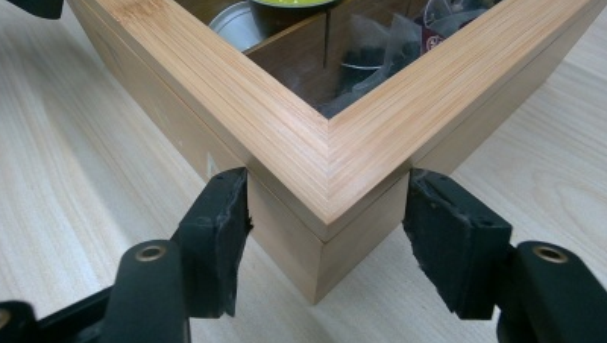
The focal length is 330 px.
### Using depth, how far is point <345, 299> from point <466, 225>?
98 mm or so.

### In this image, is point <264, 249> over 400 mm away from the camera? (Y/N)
N

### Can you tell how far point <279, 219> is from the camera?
Depth: 92 mm.

